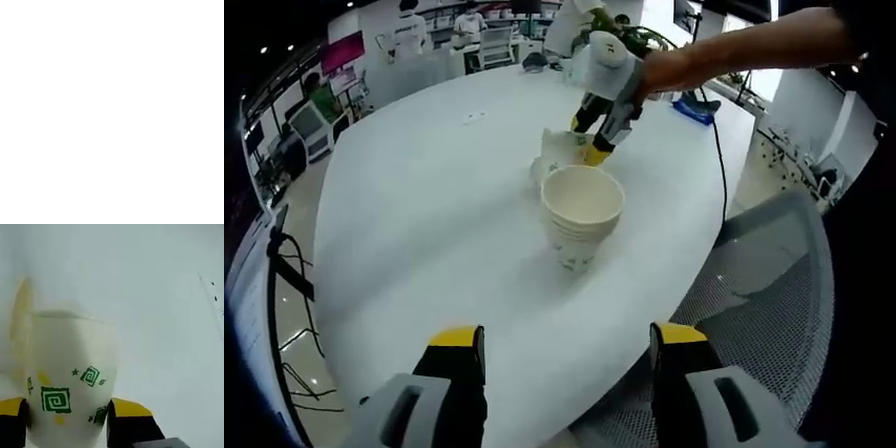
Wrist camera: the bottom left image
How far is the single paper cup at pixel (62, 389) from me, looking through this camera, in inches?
3.4 in.
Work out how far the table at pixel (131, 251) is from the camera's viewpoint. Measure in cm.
23.0 cm.
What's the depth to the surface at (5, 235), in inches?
5.9 in.
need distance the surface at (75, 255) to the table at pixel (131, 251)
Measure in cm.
8.8 cm.
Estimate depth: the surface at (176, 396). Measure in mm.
223 mm.
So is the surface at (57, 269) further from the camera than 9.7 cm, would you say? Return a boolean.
True
